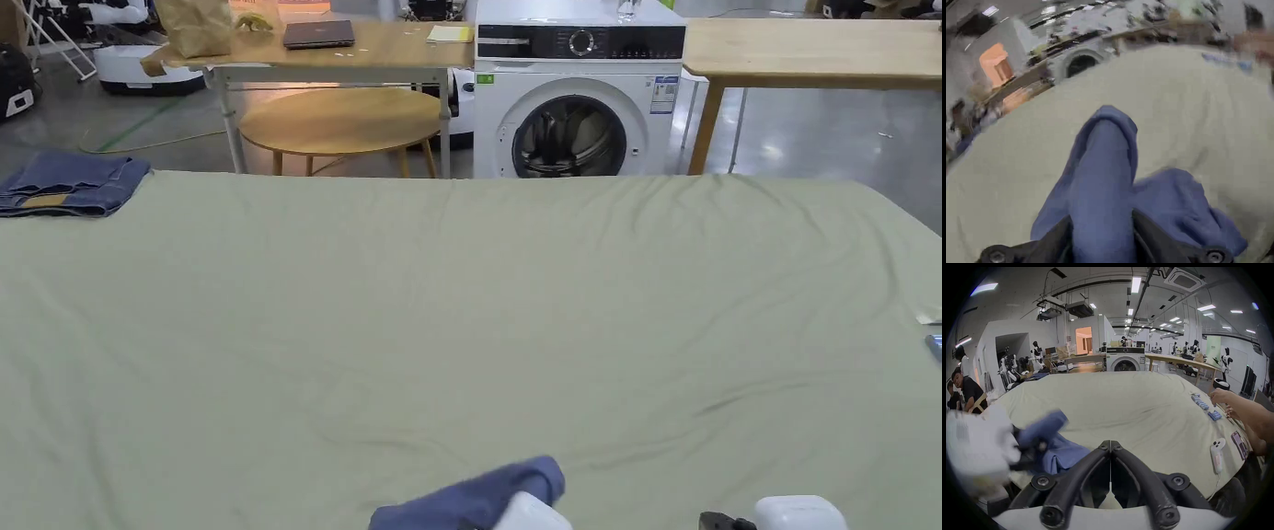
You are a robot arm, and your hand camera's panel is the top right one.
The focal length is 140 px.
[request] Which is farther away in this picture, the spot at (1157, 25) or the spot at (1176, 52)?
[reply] The spot at (1157, 25).
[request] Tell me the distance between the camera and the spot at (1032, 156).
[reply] About 14.1 inches.
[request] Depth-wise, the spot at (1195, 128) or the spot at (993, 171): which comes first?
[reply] The spot at (1195, 128).
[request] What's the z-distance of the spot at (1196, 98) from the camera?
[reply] About 12.9 inches.
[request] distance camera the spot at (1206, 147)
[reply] About 8.4 inches.
